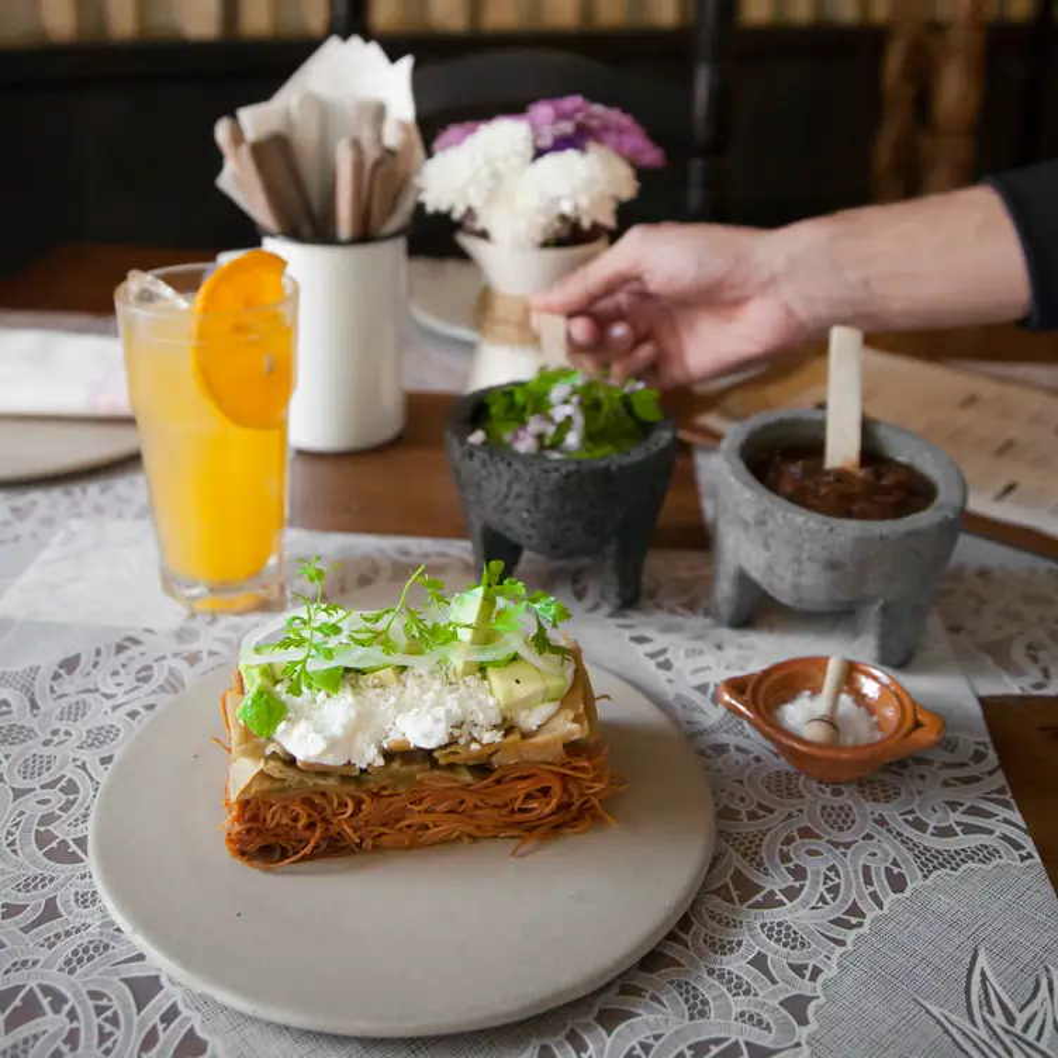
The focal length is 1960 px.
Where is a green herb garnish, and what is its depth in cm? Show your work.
Pixel: (393, 632)
Opposite edges: (249, 671), (550, 595)
Size in the image = √((550 − 249)² + (671 − 595)²) = 310 px
Actual size ≈ 12.1 cm
Distance = focal length × actual size ÷ size in the image = 1960 × 12.1 ÷ 310 = 76.5 cm
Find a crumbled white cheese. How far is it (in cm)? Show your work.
Pixel: (389, 716)
Opposite edges: (276, 730), (498, 705)
Size in the image = √((498 − 276)² + (730 − 705)²) = 223 px
Actual size ≈ 8.4 cm
Distance = focal length × actual size ÷ size in the image = 1960 × 8.4 ÷ 223 = 73.8 cm
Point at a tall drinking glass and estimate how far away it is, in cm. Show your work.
Pixel: (213, 434)
Opposite edges: (193, 265), (232, 608)
Size in the image = √((232 − 193)² + (608 − 265)²) = 345 px
Actual size ≈ 16.0 cm
Distance = focal length × actual size ÷ size in the image = 1960 × 16.0 ÷ 345 = 90.9 cm
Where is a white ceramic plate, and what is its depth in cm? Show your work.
Pixel: (397, 899)
Opposite edges: (102, 891), (697, 891)
Size in the image = 697 − 102 = 595 px
Actual size ≈ 22.0 cm
Distance = focal length × actual size ÷ size in the image = 1960 × 22.0 ÷ 595 = 72.5 cm
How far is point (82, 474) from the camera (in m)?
1.040
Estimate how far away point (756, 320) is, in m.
1.131
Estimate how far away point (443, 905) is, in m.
0.724
